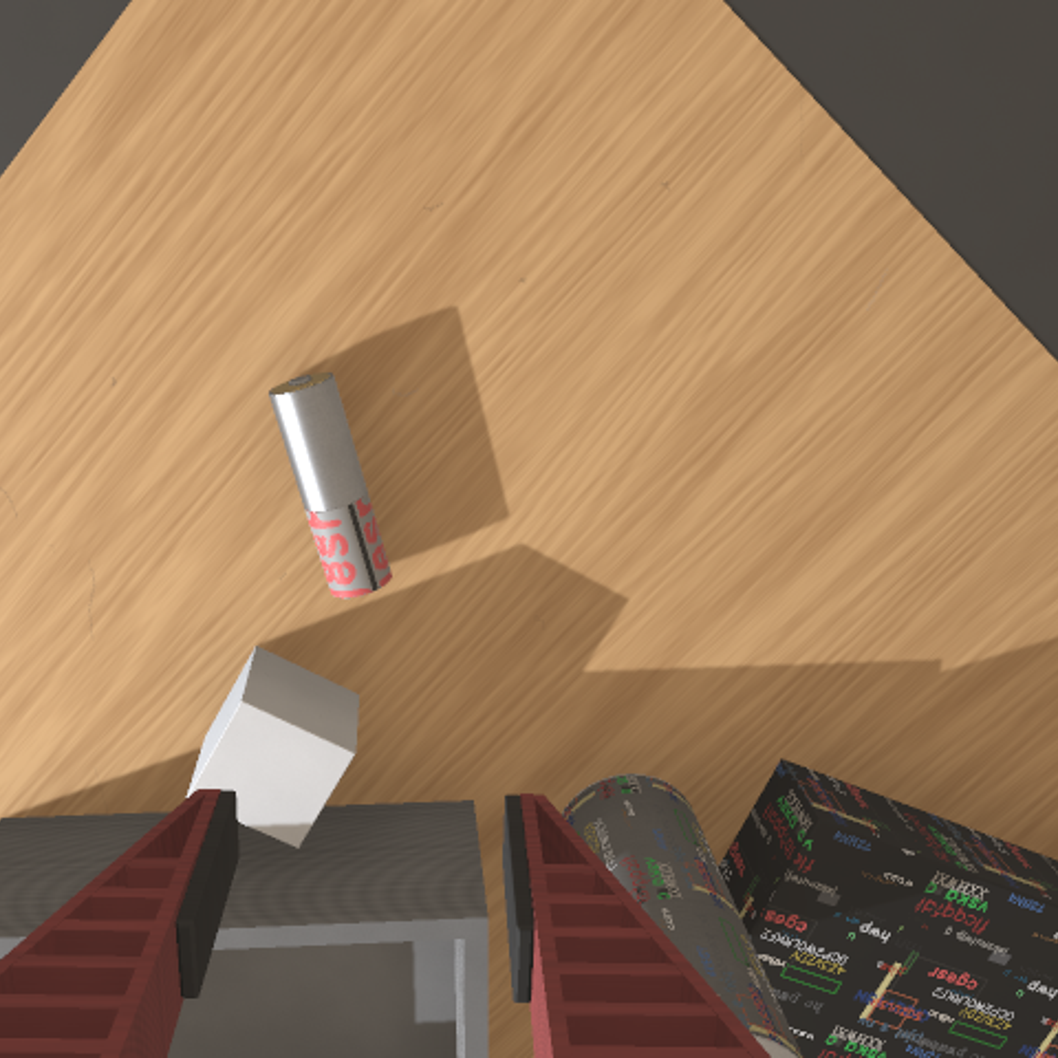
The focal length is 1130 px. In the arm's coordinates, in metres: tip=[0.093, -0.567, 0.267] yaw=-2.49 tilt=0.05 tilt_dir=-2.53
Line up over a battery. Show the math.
Battery: pixel (331, 483)
Where the gripper would land: (382, 456)
Offset right in the image ≈ -0.016 m
Offset up in the image ≈ -0.003 m
Image right, in the arm's axes = (cos(yaw), sin(yaw)) = (cos(-2.49), sin(-2.49)) = (-0.795, -0.606)
Image up, in the arm's axes = (-sin(yaw), cos(yaw)) = (0.606, -0.795)
Move = offset right · image right + offset up · image up = -0.016 · (-0.795, -0.606) + (-0.003) · (0.606, -0.795) = (0.011, 0.012) m
Goal = tip + move = (0.093, -0.567) + (0.011, 0.012) = (0.104, -0.555) m
Distance to move = √(0.011² + 0.012²) = 0.016 m
Lined up before the move (within 0.02 m)? 0.016 < 0.02, so yes
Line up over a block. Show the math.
Block: pixel (278, 746)
Where the gripper would land: (382, 456)
Offset right in the image ≈ -0.033 m
Offset up in the image ≈ -0.084 m
Image right, in the arm's axes = (cos(yaw), sin(yaw)) = (cos(-2.49), sin(-2.49)) = (-0.795, -0.606)
Image up, in the arm's axes = (-sin(yaw), cos(yaw)) = (0.606, -0.795)
Move = offset right · image right + offset up · image up = -0.033 · (-0.795, -0.606) + (-0.084) · (0.606, -0.795) = (-0.025, 0.087) m
Goal = tip + move = (0.093, -0.567) + (-0.025, 0.087) = (0.068, -0.480) m
Distance to move = √((-0.025)² + 0.087²) = 0.091 m
Lined up before the move (within 0.02 m)? 0.091 ≥ 0.02, so no
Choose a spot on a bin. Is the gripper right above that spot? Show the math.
Bin: pixel (278, 904)
Where the gripper would land: (382, 456)
Offset right in the image ≈ -0.033 m
Offset up in the image ≈ -0.132 m
Image right, in the arm's axes = (cos(yaw), sin(yaw)) = (cos(-2.49), sin(-2.49)) = (-0.795, -0.606)
Image up, in the arm's axes = (-sin(yaw), cos(yaw)) = (0.606, -0.795)
Move = offset right · image right + offset up · image up = -0.033 · (-0.795, -0.606) + (-0.132) · (0.606, -0.795) = (-0.054, 0.125) m
Goal = tip + move = (0.093, -0.567) + (-0.054, 0.125) = (0.039, -0.442) m
Distance to move = √((-0.054)² + 0.125²) = 0.136 m
Lined up (within 0.02 m)? 0.136 ≥ 0.02, so no
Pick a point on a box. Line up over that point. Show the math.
Box: pixel (948, 935)
Where the gripper would land: (382, 456)
Offset right in the image ≈ 0.198 m
Offset up in the image ≈ -0.162 m
Image right, in the arm's axes = (cos(yaw), sin(yaw)) = (cos(-2.49), sin(-2.49)) = (-0.795, -0.606)
Image up, in the arm's axes = (-sin(yaw), cos(yaw)) = (0.606, -0.795)
Move = offset right · image right + offset up · image up = 0.198 · (-0.795, -0.606) + (-0.162) · (0.606, -0.795) = (-0.256, 0.009) m
Goal = tip + move = (0.093, -0.567) + (-0.256, 0.009) = (-0.163, -0.558) m
Distance to move = √((-0.256)² + 0.009²) = 0.256 m
Lined up before the move (within 0.02 m)? 0.256 ≥ 0.02, so no
